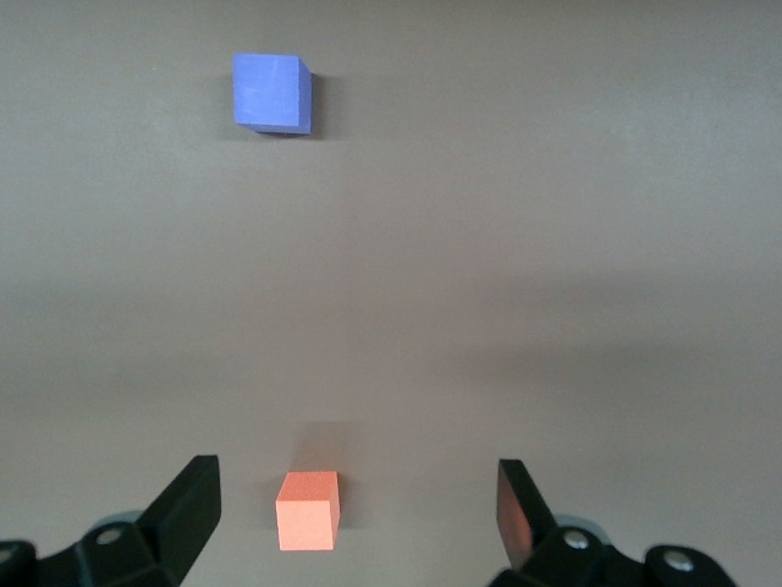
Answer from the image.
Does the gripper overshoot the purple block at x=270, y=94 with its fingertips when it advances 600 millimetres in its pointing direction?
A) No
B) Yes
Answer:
B
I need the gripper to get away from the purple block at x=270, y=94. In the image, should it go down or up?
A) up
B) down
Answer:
B
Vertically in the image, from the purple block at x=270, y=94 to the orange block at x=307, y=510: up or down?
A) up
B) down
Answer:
B
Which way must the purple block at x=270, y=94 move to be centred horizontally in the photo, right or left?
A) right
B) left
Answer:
A
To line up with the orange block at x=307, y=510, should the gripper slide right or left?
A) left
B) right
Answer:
A
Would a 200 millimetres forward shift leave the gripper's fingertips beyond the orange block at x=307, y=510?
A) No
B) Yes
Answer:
A
